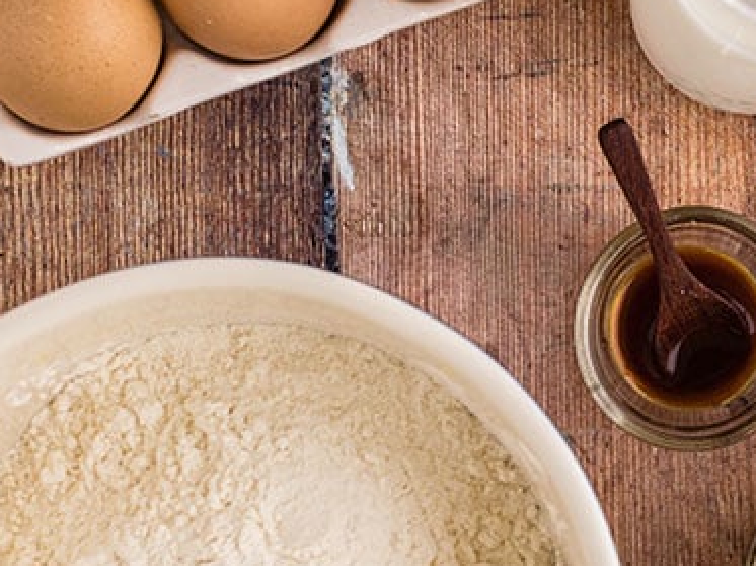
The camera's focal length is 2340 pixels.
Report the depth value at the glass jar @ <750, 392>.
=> 60 centimetres
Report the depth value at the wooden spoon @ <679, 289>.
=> 58 centimetres
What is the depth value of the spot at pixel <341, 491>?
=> 56 centimetres
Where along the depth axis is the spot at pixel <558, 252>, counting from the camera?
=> 61 centimetres
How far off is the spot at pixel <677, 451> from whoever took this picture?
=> 60 centimetres
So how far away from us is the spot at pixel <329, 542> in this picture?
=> 55 centimetres
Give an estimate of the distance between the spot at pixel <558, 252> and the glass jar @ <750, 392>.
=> 6 centimetres
